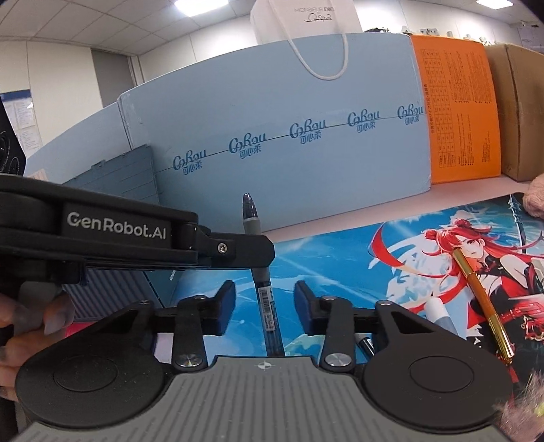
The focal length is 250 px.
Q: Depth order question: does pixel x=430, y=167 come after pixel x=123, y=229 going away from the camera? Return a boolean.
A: true
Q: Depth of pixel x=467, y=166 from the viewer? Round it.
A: about 36 centimetres
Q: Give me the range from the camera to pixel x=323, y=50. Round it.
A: about 29 centimetres
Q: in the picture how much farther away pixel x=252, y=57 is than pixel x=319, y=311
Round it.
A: about 20 centimetres
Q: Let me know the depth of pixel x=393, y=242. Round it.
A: about 28 centimetres
